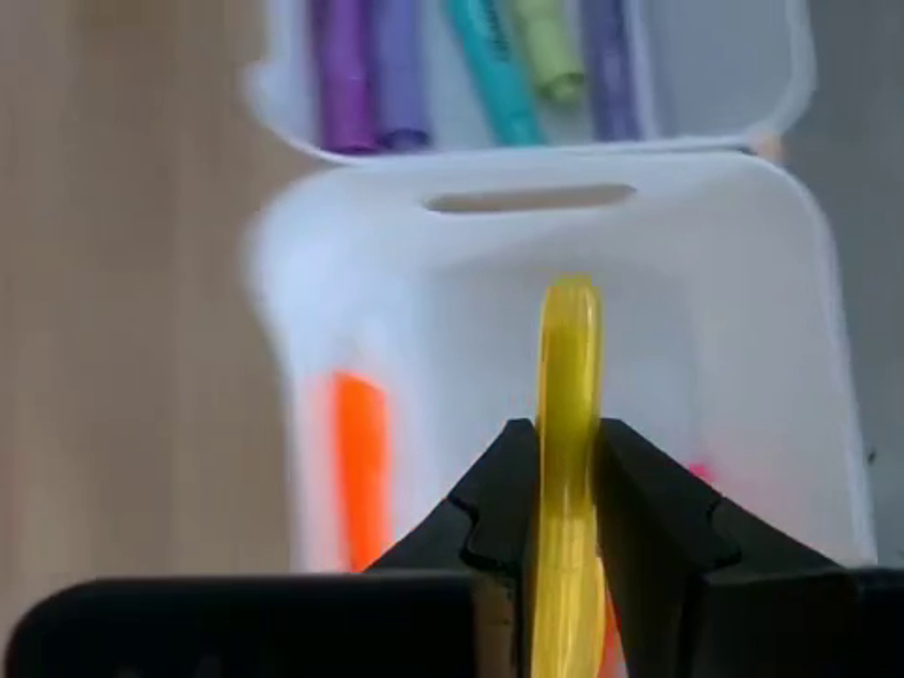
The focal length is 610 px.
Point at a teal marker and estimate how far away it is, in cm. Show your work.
Position in the image: (503, 87)
Endpoints: (475, 80), (517, 64)
Size in the image = sqrt((517 - 475)^2 + (80 - 64)^2) = 45 px
Actual size ≈ 1.6 cm
Depth = focal length * actual size / size in the image = 610 * 1.6 / 45 = 21.7 cm
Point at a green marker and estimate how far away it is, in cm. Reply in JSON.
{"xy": [552, 57], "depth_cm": 21.1}
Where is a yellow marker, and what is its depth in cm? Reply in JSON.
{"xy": [569, 582], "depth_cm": 10.1}
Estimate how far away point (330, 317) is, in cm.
18.4
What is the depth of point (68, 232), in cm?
20.0
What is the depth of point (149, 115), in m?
0.21
